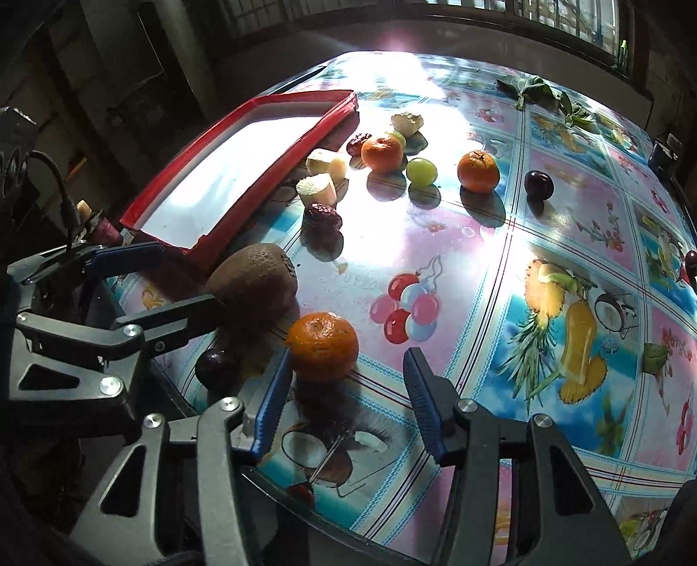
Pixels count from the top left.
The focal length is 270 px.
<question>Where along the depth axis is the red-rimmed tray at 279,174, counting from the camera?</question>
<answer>22.1 cm</answer>
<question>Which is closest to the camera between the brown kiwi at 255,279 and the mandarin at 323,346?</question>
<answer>the mandarin</answer>
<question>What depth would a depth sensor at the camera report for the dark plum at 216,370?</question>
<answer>12.9 cm</answer>
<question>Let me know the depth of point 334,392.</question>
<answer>13.4 cm</answer>
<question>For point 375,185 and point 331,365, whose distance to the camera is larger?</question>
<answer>point 375,185</answer>
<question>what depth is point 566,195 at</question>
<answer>17.6 cm</answer>
